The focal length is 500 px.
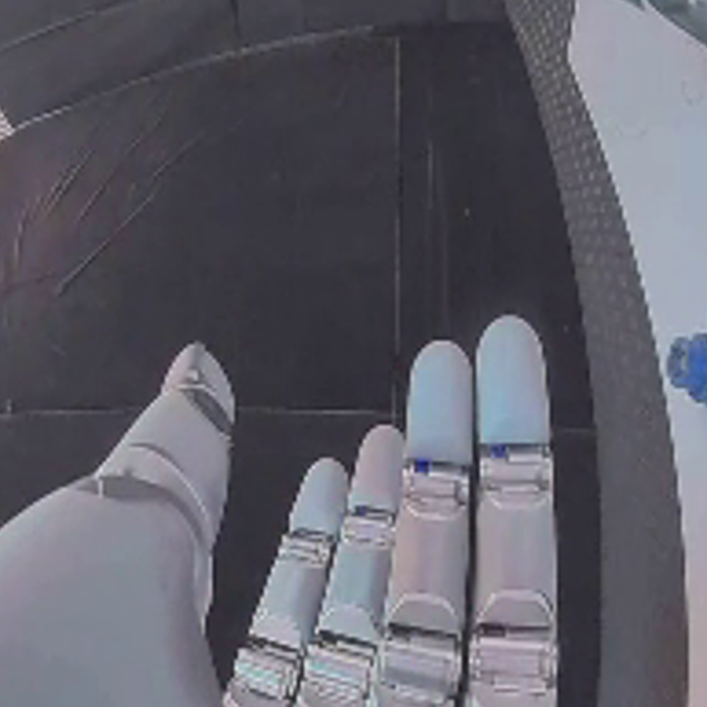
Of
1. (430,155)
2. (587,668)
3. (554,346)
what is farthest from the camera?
(430,155)

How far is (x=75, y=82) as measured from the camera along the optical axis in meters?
1.145

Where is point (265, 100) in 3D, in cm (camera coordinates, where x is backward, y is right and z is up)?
(-102.5, -15.1, 42.0)

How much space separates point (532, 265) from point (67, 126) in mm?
1094

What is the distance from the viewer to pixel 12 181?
3.702 ft

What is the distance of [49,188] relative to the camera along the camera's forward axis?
107.2 cm

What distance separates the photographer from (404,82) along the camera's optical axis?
989 millimetres

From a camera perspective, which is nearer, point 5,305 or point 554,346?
point 554,346

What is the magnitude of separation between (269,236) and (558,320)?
0.472 m

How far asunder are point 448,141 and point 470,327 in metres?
0.304

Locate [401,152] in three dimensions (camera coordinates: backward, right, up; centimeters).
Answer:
(-91.5, 9.4, 28.4)

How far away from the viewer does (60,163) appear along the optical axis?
3.613 feet

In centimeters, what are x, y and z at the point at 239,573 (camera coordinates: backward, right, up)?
(-66.0, -15.2, -24.2)

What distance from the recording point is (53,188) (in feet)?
3.506

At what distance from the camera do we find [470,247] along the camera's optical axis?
2.712ft

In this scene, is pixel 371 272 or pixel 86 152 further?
pixel 86 152

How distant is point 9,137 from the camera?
4.016ft

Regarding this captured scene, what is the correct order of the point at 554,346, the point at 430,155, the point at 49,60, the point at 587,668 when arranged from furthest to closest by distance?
the point at 49,60
the point at 430,155
the point at 554,346
the point at 587,668

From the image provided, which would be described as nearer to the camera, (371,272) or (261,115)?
(371,272)

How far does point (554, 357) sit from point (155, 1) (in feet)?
3.142

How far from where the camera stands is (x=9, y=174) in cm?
115.0

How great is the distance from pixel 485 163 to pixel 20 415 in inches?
36.38

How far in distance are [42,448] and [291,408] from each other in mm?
465
